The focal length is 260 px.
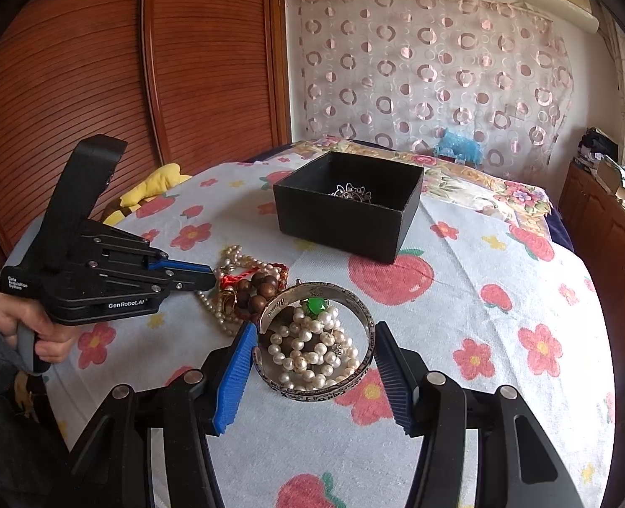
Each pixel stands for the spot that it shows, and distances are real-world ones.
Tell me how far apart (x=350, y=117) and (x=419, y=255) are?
2095mm

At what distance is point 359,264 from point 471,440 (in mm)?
176

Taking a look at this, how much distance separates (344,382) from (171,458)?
0.077 metres

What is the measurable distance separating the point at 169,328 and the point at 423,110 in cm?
211.9

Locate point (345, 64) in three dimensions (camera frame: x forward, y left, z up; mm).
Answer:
(1685, -267, 1558)

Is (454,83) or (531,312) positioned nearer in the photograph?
(531,312)

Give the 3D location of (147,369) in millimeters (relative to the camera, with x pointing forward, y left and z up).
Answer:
(153, 126, -87)

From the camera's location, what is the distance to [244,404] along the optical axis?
138 mm

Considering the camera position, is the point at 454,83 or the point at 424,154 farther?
the point at 424,154

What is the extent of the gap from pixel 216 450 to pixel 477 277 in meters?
0.254

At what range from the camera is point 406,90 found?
1.607 metres

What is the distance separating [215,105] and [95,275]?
1.087m

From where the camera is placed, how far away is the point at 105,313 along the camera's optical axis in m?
0.111

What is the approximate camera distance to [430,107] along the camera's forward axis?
160.3 cm

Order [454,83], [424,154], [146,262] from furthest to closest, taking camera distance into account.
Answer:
[424,154] > [454,83] > [146,262]

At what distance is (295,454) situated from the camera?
0.113m

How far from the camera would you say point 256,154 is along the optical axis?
127.5 centimetres

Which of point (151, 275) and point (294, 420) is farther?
point (151, 275)

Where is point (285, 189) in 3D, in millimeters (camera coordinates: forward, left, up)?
(239, 26, 61)

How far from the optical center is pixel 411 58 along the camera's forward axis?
4.672 ft

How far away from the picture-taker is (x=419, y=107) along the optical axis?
1641 mm

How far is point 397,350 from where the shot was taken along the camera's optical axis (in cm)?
8.9

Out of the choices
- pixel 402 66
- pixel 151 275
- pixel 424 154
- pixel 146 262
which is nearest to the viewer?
pixel 151 275
